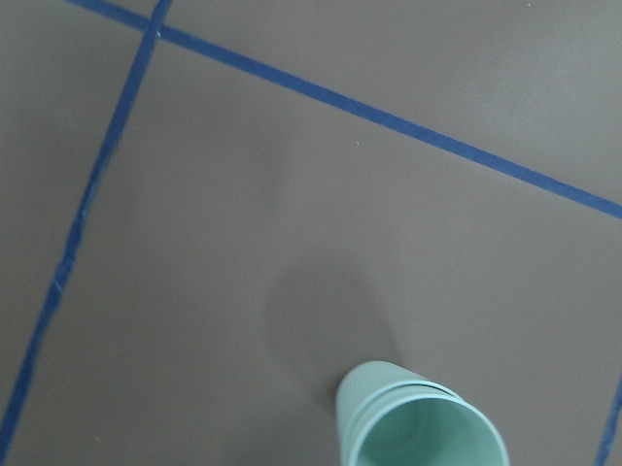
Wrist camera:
Prompt: Give me the range from the camera to point (9, 110). Round it. Answer in a sentence.
Response: The distance between the lens and point (9, 110) is 29 centimetres.

Prompt: Find the distance between point (585, 336) and the camera. Round it. Answer in a sentence.
Response: Relative to the camera, point (585, 336) sits at a depth of 32 centimetres.

Prompt: What is the distance between the camera and point (588, 139)? Round it. Answer in a sentence.
Response: Point (588, 139) is at a depth of 33 centimetres.

Prompt: How much distance separates the camera from point (534, 319)? Round it. Answer in a sentence.
Response: Relative to the camera, point (534, 319) sits at a depth of 32 centimetres.

Prompt: What distance separates point (470, 158) from the camera? Round it. Answer in a sentence.
Response: The distance from the camera to point (470, 158) is 32 centimetres.

Prompt: I'm wondering how far point (142, 291) is from point (588, 139). Round it. Answer in a sentence.
Response: A straight line from point (588, 139) to point (142, 291) would be 33 centimetres long.

Prompt: Compute the depth of point (142, 291) in camera coordinates. Round it. Answer in a sentence.
Response: Point (142, 291) has a depth from the camera of 29 centimetres.

